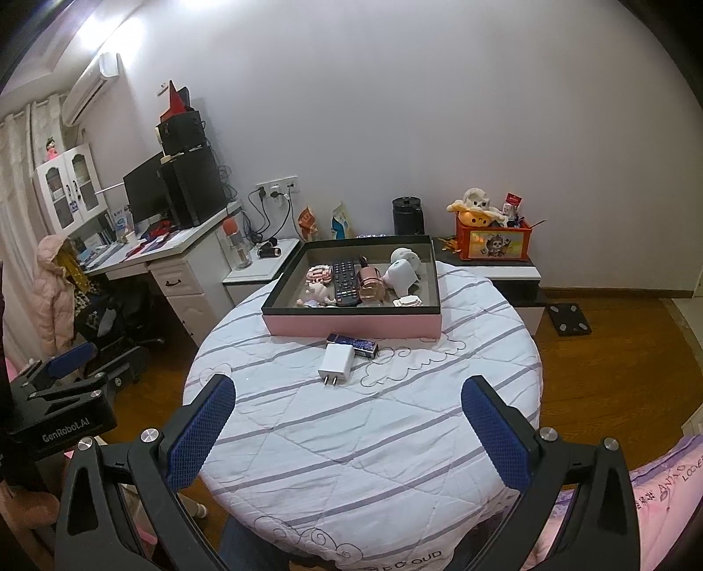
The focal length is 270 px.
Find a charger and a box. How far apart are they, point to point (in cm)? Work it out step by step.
Charger: pixel (335, 367), depth ≈ 35.6 cm
Box: pixel (389, 322), depth ≈ 38.3 cm
Offset across the image ≈ 9.6 cm
Depth offset = 38.3 − 35.6 = 2.7 cm
Distance = √(offset across the image² + depth offset²) = √(9.6² + 2.7²) = 10.0 cm
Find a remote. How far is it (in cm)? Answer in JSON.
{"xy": [342, 270], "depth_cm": 53.7}
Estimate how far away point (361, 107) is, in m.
0.983
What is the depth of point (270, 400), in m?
0.344
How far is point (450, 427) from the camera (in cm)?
26.9
